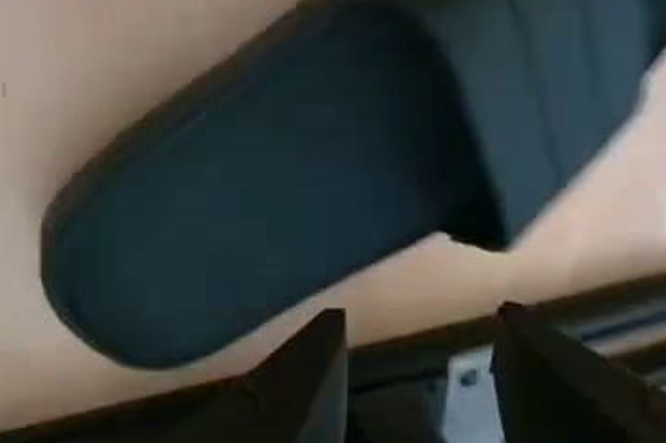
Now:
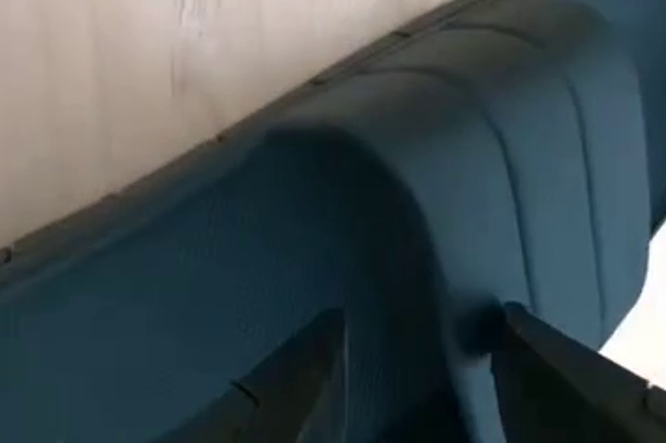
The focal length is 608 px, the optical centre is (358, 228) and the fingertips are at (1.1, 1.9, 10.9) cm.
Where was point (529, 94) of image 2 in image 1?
out of view
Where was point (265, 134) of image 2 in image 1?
[335, 5]
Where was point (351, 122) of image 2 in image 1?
out of view
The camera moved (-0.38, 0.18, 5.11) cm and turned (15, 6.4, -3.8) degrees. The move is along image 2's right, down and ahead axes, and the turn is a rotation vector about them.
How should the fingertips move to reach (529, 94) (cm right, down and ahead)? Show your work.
Match in image 1: out of view, so can't triangulate
Depth ~ 11.6 cm
Right of the camera = (x - centre x) * depth / focal length = (529 - 358) * 11.6 / 608 = 3.3 cm
Down from the camera = (y - centre y) * depth / focal length = (94 - 228) * 11.6 / 608 = -2.6 cm
Offset = (right, down, depth) - fingertips = (3.3, -2.6, 11.6) - (1.1, 1.9, 10.9) = (2.2, -4.5, 0.7) cm
Between the fingers? no
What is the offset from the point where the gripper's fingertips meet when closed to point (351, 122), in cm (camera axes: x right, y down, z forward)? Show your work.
Match in image 1: out of view, so can't triangulate
Depth ~ 10.8 cm
Right of the camera = (x - centre x) * depth / focal length = (351 - 358) * 10.8 / 608 = -0.1 cm
Down from the camera = (y - centre y) * depth / focal length = (122 - 228) * 10.8 / 608 = -1.9 cm
Offset = (right, down, depth) - fingertips = (-0.1, -1.9, 10.8) - (1.1, 1.9, 10.9) = (-1.2, -3.8, -0.1) cm
Between the fingers? no
